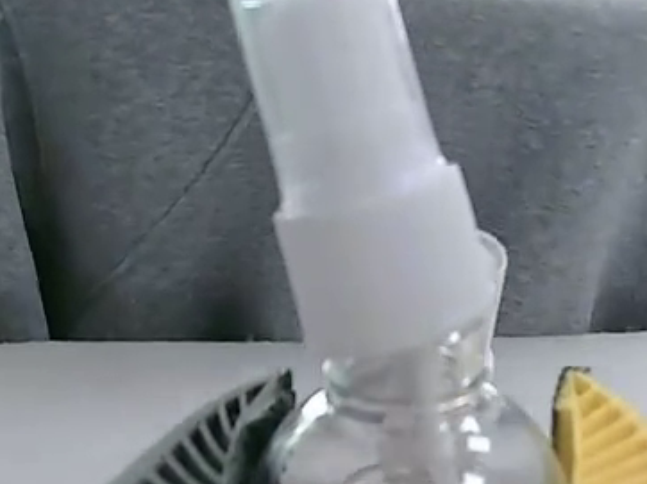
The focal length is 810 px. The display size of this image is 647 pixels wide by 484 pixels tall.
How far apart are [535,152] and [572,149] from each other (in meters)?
0.022

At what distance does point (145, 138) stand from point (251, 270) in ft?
0.307

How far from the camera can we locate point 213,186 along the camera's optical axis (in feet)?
1.493

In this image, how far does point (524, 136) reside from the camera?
44.1cm

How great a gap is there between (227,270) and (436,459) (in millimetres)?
351

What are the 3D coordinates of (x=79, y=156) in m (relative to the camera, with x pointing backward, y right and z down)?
(-0.457, -0.134, -0.047)

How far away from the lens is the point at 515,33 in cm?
42.4

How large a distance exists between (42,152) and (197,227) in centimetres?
9.4

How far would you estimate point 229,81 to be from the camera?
438 mm

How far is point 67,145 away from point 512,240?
0.255m

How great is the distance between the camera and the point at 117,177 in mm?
458

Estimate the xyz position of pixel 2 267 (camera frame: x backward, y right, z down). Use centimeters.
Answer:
(-46.5, -17.7, 1.4)

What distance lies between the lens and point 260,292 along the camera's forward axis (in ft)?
1.540

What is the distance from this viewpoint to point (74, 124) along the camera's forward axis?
45.0 centimetres

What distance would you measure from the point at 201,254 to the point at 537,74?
0.214 meters

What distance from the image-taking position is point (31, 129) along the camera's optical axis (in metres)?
0.453

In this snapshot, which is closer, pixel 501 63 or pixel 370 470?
pixel 370 470

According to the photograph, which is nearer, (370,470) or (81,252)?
(370,470)

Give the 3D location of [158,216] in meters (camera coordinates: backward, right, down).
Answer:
(-0.463, -0.093, -0.014)

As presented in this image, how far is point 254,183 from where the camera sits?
1.486 ft

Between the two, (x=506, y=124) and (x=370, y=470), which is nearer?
(x=370, y=470)
